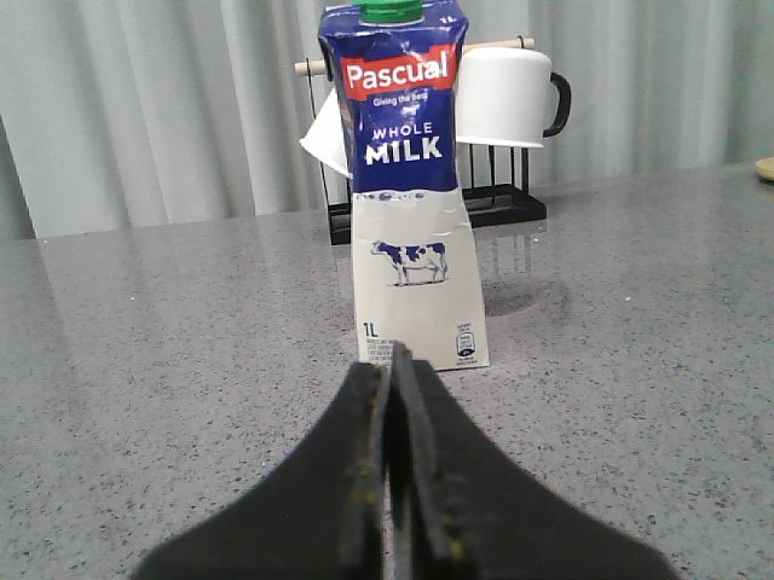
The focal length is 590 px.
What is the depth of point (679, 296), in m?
0.41
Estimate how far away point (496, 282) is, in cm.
47.0
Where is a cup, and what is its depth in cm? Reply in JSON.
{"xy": [503, 83], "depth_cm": 54.9}
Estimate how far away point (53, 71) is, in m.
0.71
